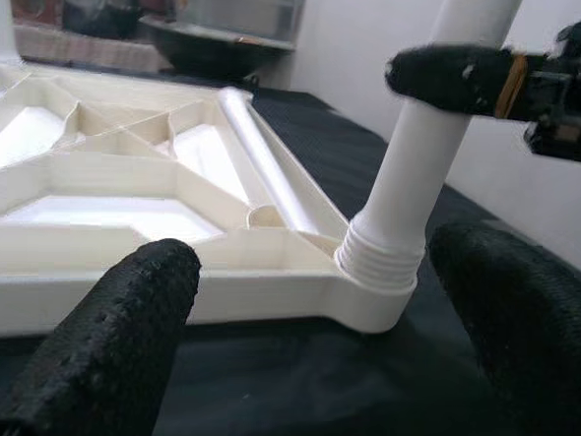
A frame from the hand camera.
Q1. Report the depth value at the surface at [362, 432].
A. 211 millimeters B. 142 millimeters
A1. A

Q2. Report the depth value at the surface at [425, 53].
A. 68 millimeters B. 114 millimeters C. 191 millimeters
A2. C

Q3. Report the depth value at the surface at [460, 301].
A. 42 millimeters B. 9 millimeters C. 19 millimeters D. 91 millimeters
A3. D

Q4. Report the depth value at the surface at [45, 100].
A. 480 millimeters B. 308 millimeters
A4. A

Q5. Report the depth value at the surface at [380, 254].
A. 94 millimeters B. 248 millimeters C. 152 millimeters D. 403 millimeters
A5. B

